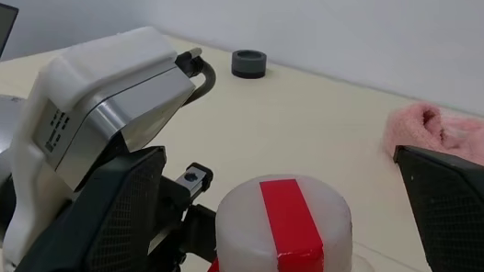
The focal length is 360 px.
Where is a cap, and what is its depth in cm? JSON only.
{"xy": [283, 241], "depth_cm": 9.4}
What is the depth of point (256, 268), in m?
0.093
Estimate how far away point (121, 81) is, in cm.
11.0
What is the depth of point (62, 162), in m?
0.116
